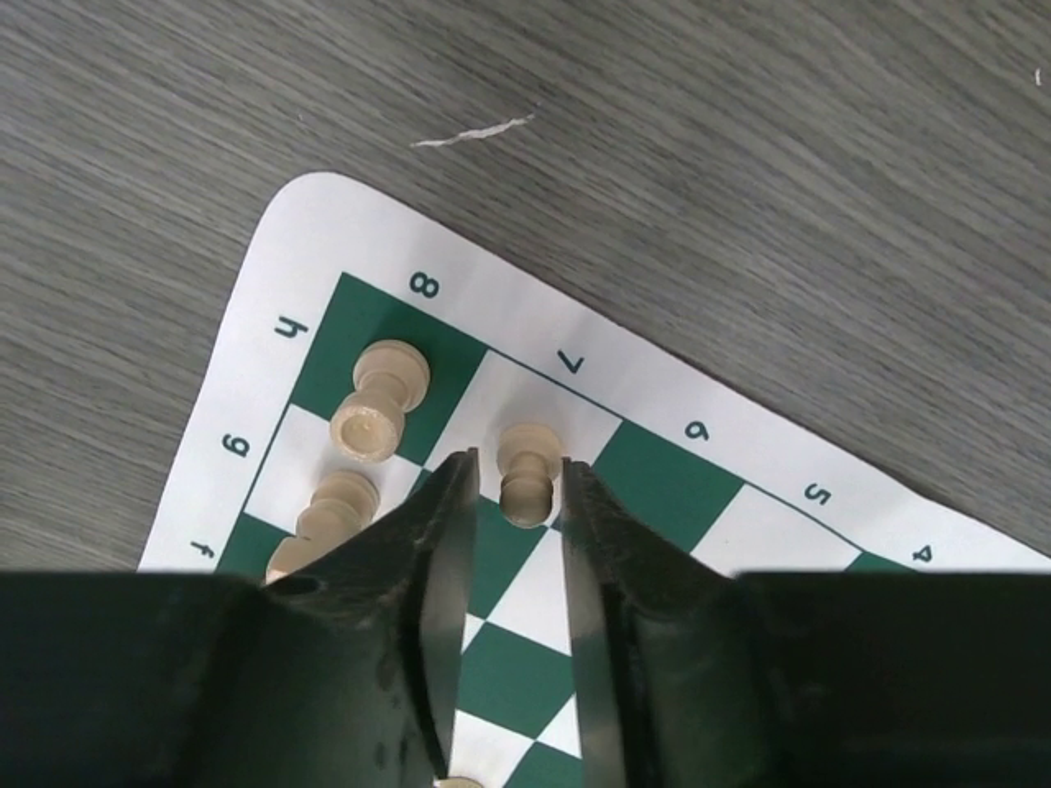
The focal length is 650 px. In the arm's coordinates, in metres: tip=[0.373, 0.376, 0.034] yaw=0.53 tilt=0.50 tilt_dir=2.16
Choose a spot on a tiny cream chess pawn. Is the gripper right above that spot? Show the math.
Tiny cream chess pawn: pixel (391, 373)
Going straight down, the gripper lands at: (515, 470)
Offset right in the image ≈ -0.027 m
Offset up in the image ≈ 0.024 m
Image right, in the arm's axes = (cos(yaw), sin(yaw)) = (cos(0.53), sin(0.53)) = (0.863, 0.506)
Image up, in the arm's axes = (-sin(yaw), cos(yaw)) = (-0.506, 0.863)
Move = offset right × image right + offset up × image up = -0.027 × (0.863, 0.506) + 0.024 × (-0.506, 0.863) = (-0.035, 0.007) m
Goal = tip + move = (0.373, 0.376) + (-0.035, 0.007) = (0.338, 0.383) m
Length of the move = √((-0.035)² + 0.007²) = 0.036 m
Lined up (within 0.02 m)? 0.036 ≥ 0.02, so no
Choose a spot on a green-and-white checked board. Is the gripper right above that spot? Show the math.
Green-and-white checked board: pixel (345, 271)
Going straight down, the gripper lands at: (515, 470)
Offset right in the image ≈ -0.038 m
Offset up in the image ≈ 0.043 m
Image right, in the arm's axes = (cos(yaw), sin(yaw)) = (cos(0.53), sin(0.53)) = (0.863, 0.506)
Image up, in the arm's axes = (-sin(yaw), cos(yaw)) = (-0.506, 0.863)
Move = offset right × image right + offset up × image up = -0.038 × (0.863, 0.506) + 0.043 × (-0.506, 0.863) = (-0.055, 0.018) m
Goal = tip + move = (0.373, 0.376) + (-0.055, 0.018) = (0.318, 0.394) m
Length of the move = √((-0.055)² + 0.018²) = 0.058 m
Lined up (within 0.02 m)? 0.058 ≥ 0.02, so no
